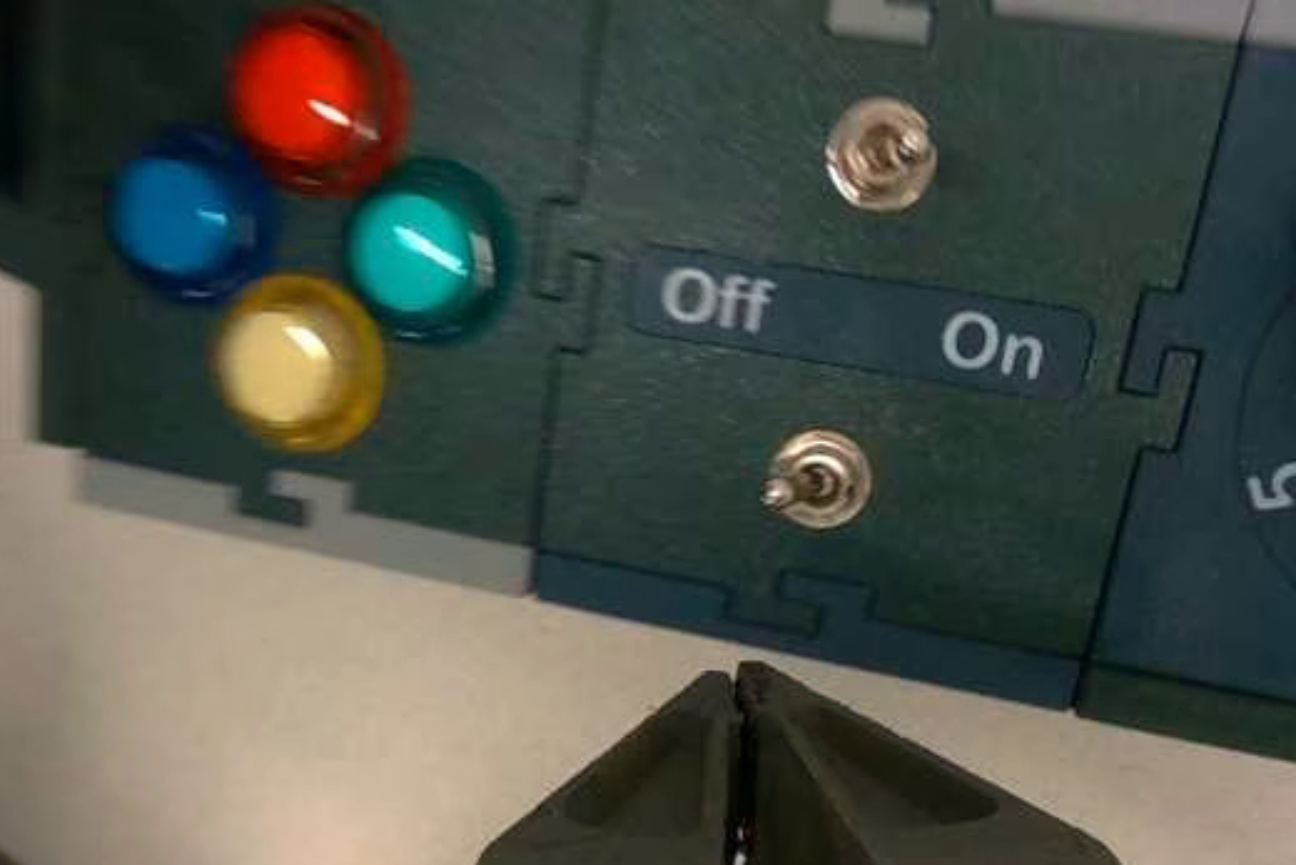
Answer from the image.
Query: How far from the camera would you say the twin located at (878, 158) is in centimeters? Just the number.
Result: 17
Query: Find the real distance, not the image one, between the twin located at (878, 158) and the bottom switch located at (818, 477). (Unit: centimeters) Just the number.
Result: 5
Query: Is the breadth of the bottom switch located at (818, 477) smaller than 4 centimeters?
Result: yes
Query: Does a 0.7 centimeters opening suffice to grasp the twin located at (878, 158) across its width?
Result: no
